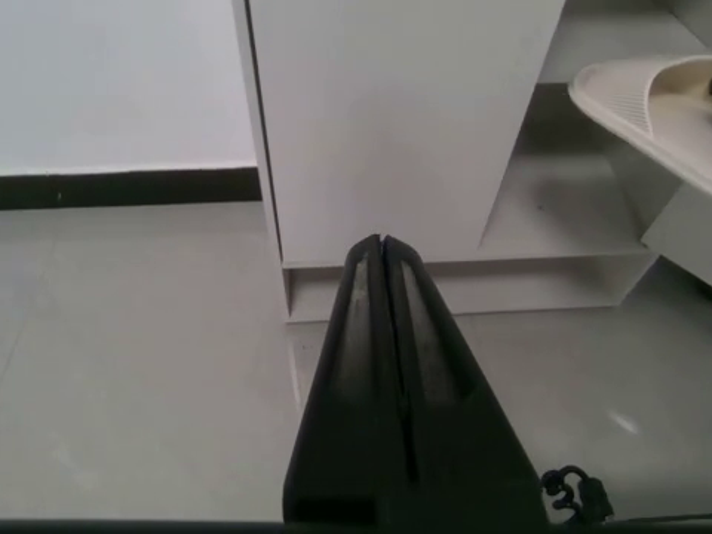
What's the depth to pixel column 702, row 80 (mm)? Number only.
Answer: 413
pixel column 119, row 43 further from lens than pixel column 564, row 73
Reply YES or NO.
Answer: YES.
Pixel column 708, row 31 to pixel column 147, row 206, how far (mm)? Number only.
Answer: 845
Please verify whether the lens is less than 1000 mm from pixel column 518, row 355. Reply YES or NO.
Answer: YES.
